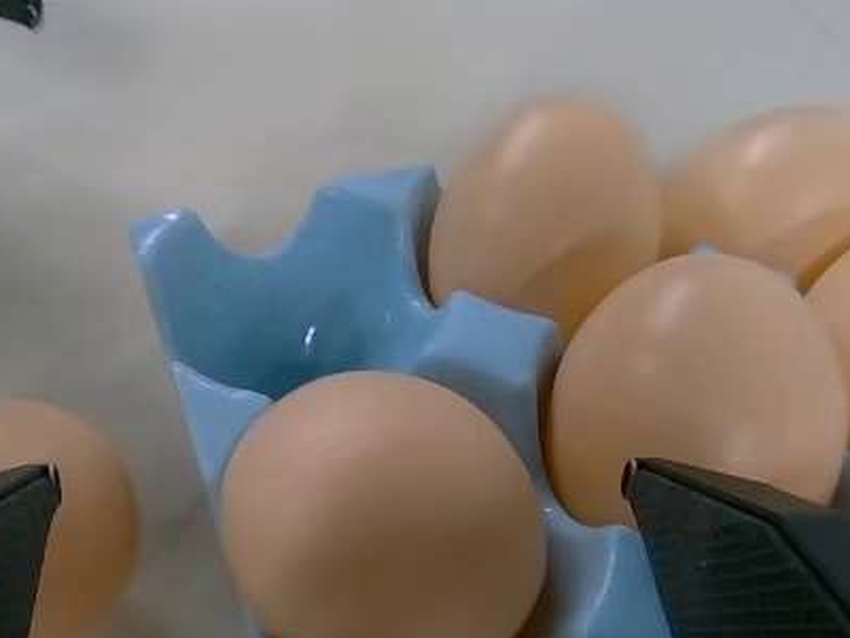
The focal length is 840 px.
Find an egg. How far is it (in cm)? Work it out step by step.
Pixel: (384, 539)
Endpoints: (238, 588), (528, 473)
Apparent span = √((528 - 238)² + (588 - 473)²) = 312 px
Real span ≈ 3.7 cm
Distance = focal length · real span / apparent span = 840 · 3.7 / 312 = 10.0 cm
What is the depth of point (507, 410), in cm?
12.3
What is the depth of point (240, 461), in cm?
10.2
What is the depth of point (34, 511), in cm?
9.5
